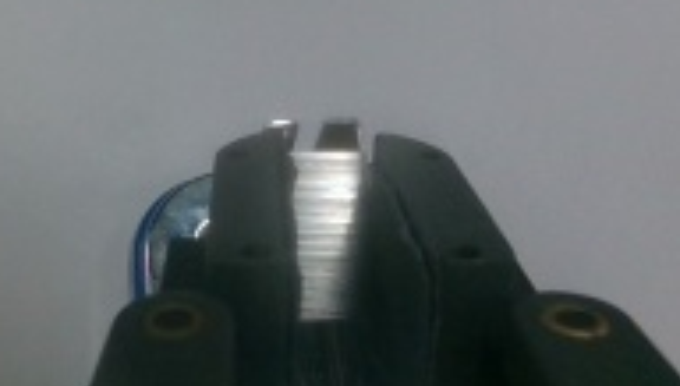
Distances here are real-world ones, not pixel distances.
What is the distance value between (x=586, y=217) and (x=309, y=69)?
0.211 ft

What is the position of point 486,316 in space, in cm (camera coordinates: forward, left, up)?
(7.6, -1.4, -1.2)

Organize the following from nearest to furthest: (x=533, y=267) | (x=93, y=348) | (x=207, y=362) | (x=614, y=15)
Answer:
(x=207, y=362) < (x=93, y=348) < (x=533, y=267) < (x=614, y=15)

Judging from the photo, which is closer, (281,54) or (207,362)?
(207,362)

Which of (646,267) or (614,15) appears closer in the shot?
(646,267)

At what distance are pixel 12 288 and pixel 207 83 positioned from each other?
57 mm

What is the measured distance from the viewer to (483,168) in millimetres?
163

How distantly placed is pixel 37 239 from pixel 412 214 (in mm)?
87

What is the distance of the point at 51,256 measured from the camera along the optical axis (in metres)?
0.140

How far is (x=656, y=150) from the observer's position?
17.1 centimetres

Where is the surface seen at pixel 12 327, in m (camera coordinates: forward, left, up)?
(0.134, 0.059, -0.024)

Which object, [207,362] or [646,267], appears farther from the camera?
[646,267]

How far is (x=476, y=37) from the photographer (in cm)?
17.7

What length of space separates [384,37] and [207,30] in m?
0.039

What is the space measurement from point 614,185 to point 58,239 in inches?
4.43

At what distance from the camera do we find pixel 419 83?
0.169 meters

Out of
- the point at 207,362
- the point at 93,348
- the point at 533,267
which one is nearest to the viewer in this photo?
the point at 207,362

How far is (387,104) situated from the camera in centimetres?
16.6

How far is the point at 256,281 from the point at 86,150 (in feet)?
0.292

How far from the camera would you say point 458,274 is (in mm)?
75

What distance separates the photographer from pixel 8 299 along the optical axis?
0.136 meters

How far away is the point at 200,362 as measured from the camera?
0.063 meters

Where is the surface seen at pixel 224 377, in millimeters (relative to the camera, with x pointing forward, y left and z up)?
(61, 9, -15)
